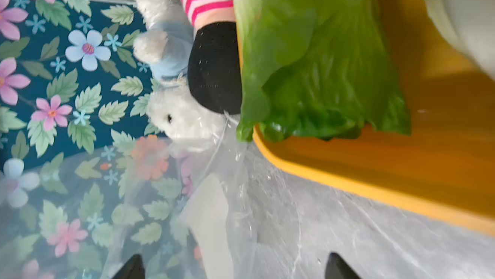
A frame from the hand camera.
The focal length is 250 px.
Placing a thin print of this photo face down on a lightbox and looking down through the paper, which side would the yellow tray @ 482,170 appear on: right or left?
left
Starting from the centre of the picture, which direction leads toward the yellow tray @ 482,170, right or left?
right
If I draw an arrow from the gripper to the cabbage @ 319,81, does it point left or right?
right
